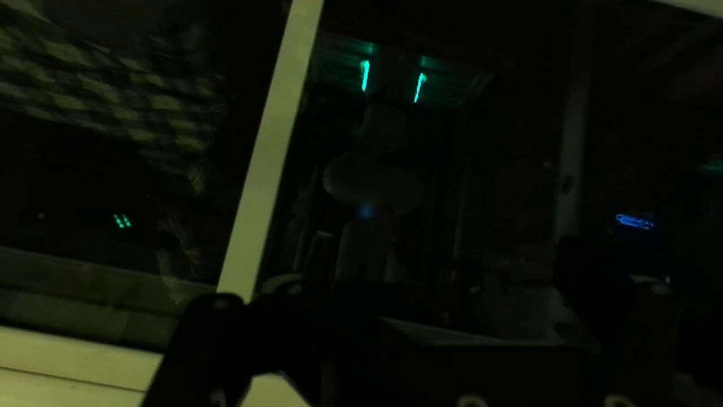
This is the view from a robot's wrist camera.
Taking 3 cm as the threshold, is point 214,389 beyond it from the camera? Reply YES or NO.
YES
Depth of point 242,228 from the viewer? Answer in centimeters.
Close to 19.6 cm.
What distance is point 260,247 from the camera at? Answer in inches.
About 7.7 in from the camera.
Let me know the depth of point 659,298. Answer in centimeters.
It's about 11.2 cm away.
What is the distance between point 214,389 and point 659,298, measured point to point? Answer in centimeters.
Looks like 11.4 cm.
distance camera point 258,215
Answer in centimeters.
About 20.0 cm.
